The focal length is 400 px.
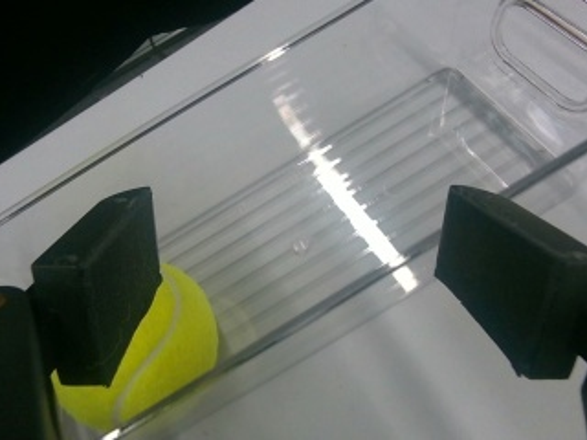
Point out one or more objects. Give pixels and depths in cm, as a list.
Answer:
- tennis ball (160,358): 13.3 cm
- slotted handle (553,48): 21.6 cm

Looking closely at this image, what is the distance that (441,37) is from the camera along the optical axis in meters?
0.230

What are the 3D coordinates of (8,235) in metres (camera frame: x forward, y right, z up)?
(0.159, -0.119, -0.007)

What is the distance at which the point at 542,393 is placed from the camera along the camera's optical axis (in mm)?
162

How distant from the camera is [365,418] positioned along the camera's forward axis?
16.9 cm

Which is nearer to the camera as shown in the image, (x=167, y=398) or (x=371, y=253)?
(x=167, y=398)

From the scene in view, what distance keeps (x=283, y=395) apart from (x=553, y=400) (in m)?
0.107

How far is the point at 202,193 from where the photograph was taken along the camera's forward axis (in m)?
0.225

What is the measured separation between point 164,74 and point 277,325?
193 mm

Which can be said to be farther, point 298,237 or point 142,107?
point 142,107

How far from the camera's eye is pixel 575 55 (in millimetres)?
215

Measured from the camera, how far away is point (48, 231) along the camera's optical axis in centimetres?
17.0

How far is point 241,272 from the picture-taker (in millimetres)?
202

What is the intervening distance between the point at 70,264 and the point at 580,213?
0.207m

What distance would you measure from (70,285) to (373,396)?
144 millimetres

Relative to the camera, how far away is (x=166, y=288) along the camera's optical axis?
0.147 m

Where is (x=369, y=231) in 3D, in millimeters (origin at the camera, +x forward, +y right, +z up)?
(199, 37, -6)

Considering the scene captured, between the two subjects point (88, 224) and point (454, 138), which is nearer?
point (88, 224)
